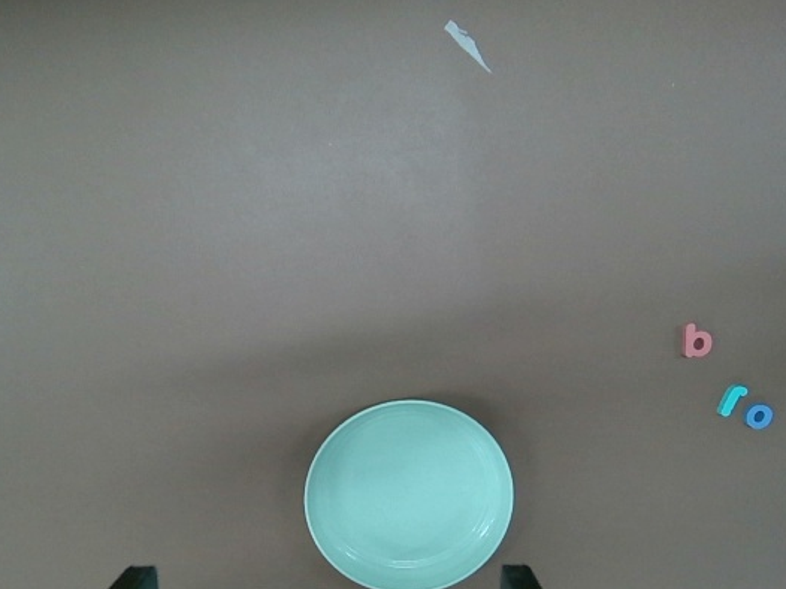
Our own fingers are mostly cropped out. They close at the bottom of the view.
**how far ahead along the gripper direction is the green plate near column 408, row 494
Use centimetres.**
It's 39.3 cm.

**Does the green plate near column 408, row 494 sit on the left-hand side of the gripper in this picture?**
no

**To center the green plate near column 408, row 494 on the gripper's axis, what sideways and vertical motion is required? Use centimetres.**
Shift 5.0 cm right and 10.4 cm down.

